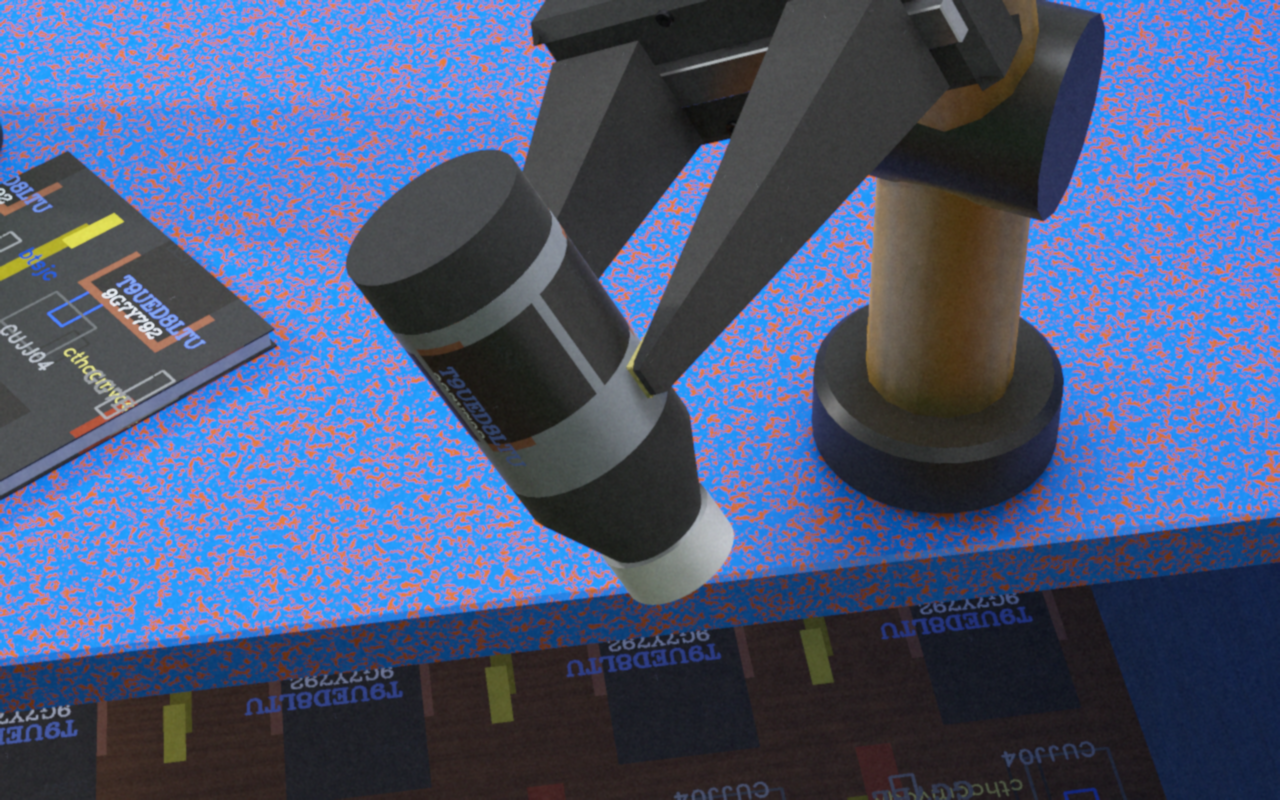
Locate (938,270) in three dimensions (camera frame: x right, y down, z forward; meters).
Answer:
(0.106, -0.046, 0.910)

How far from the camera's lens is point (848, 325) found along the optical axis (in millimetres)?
997

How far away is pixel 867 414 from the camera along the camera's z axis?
961 millimetres

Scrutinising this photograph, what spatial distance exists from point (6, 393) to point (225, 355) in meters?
0.087

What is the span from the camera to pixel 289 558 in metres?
0.961

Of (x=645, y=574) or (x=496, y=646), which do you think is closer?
(x=645, y=574)

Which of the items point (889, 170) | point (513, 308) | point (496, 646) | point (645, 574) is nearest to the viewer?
point (513, 308)

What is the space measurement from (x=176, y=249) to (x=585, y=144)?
45.3 cm

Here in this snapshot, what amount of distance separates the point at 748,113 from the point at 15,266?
0.528 metres

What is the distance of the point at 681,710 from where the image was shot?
1901 mm

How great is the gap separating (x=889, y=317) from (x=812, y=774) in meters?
0.966

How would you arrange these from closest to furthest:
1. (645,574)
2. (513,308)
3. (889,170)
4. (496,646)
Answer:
(513,308) → (645,574) → (889,170) → (496,646)

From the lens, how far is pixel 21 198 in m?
1.102

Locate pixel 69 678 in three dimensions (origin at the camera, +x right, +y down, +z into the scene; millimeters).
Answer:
(-208, 102, 938)

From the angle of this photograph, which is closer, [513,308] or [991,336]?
[513,308]

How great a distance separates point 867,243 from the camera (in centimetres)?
108.6

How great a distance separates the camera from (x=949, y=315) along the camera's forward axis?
92.4cm

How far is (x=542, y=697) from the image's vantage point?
1913 millimetres

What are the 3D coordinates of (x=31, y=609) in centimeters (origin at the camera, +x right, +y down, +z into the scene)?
(-22.4, 7.7, 94.5)

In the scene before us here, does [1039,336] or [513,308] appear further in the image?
[1039,336]

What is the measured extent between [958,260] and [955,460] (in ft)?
0.273

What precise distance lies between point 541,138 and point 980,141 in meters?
0.228

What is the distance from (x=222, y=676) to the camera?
949 mm
